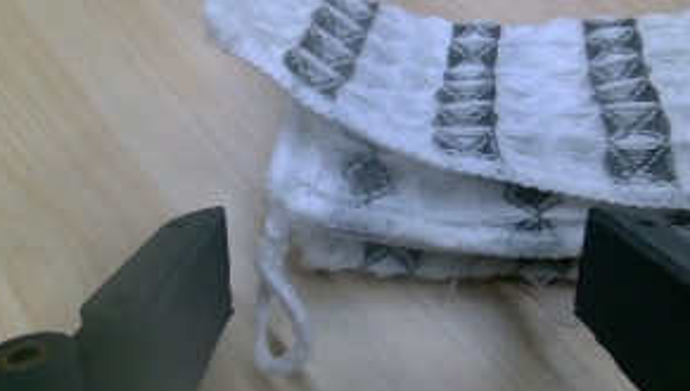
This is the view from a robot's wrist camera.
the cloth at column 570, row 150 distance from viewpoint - 10.7 centimeters
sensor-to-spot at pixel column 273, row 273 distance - 10.0 centimeters
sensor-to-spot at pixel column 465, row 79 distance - 13.3 centimeters
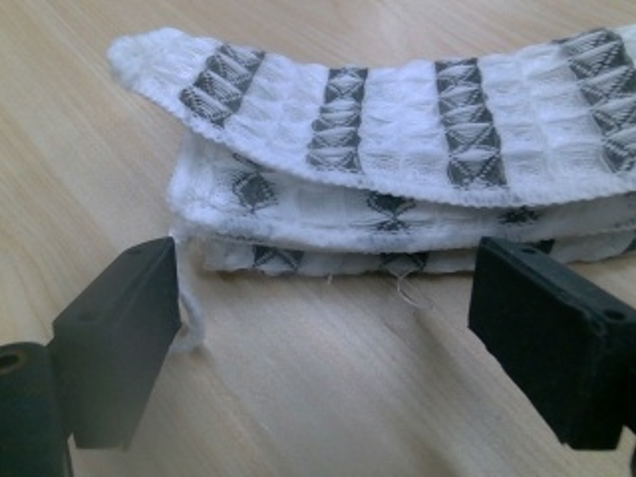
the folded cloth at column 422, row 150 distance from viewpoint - 11.5 centimeters
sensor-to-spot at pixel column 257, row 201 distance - 10.9 centimeters
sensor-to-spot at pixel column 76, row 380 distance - 5.9 centimeters
